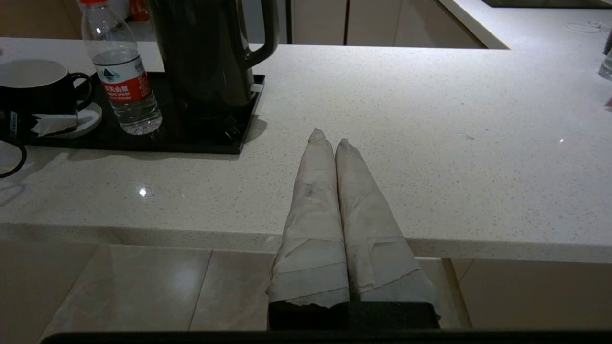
<question>For this image, determine the depth of the spot at [22, 321].</question>
<answer>38.0in</answer>
<question>For this image, determine the depth of the white saucer near [89, 122].</question>
<answer>18.2in</answer>
<question>For this image, determine the depth of the spot at [45, 280].</question>
<answer>40.9in</answer>
